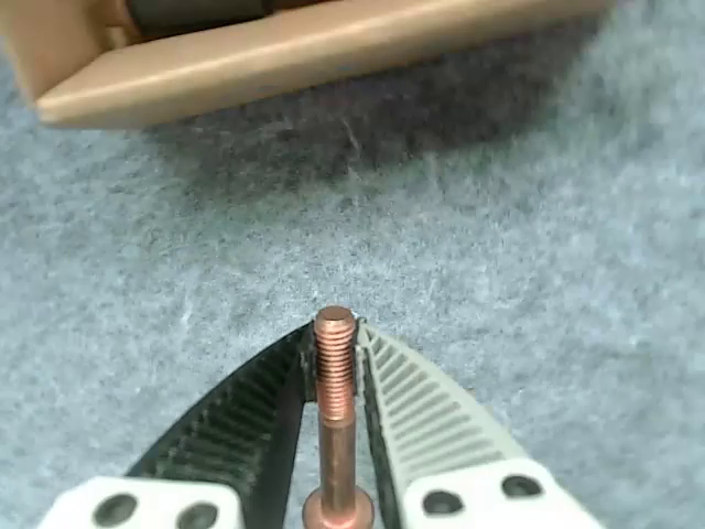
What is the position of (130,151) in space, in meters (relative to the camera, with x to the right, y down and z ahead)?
(-0.071, -0.036, 0.160)

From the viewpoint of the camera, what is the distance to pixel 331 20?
0.11 m

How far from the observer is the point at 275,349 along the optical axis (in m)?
0.12

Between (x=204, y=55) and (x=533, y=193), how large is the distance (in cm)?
10.7

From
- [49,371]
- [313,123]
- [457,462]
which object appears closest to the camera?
[457,462]

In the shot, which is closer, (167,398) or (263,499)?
(263,499)

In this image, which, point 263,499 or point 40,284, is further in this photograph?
point 40,284

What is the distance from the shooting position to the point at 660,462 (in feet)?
0.59

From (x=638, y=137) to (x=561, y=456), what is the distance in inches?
4.44

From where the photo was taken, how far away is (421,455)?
0.09m

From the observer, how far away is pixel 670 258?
16.4 centimetres

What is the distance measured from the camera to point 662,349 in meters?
0.17

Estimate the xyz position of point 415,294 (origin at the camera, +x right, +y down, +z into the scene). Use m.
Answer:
(0.021, 0.010, 0.168)

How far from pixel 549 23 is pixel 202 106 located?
10.1cm

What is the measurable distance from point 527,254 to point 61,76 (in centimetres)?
14.0

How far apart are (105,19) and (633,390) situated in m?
0.20

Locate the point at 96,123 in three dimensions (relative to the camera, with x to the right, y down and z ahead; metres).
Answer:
(-0.059, -0.032, 0.114)

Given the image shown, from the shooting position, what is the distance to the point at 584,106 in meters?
0.15

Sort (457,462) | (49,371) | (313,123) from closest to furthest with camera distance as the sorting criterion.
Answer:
(457,462) → (313,123) → (49,371)

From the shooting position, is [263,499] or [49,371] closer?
[263,499]

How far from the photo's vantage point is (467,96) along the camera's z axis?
153 mm

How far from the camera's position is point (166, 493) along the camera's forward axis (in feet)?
0.24
